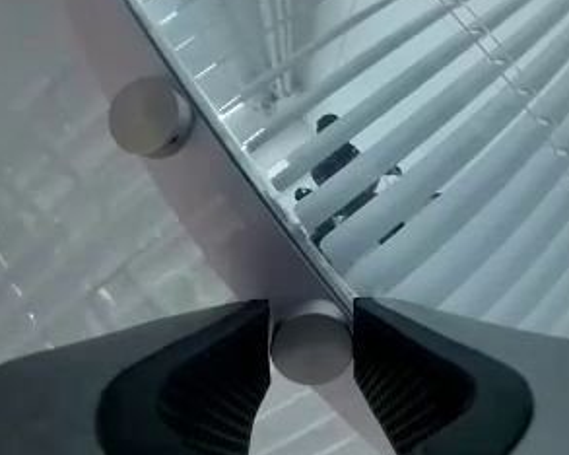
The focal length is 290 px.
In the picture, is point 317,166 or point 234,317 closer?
point 234,317

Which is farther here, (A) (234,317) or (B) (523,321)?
(B) (523,321)

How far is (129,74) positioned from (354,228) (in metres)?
0.12

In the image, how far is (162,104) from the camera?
9.9 centimetres

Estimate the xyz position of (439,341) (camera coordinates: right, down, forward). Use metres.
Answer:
(0.037, 0.030, 0.067)

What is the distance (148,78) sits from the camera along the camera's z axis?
0.10 meters

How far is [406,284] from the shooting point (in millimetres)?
136

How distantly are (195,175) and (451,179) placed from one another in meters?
0.12

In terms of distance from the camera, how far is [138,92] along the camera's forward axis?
0.10m

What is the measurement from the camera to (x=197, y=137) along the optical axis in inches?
4.51

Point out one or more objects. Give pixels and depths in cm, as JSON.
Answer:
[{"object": "small round knob", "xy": [309, 356], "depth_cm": 10.9}]

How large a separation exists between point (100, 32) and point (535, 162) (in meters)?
0.24

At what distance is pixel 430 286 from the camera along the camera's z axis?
0.449 ft

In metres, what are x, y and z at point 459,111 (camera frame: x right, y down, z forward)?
(0.094, -0.059, 0.132)

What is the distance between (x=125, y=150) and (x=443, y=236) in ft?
0.48

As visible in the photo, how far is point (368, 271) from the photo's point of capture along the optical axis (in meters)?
0.14

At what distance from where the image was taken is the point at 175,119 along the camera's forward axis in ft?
0.33
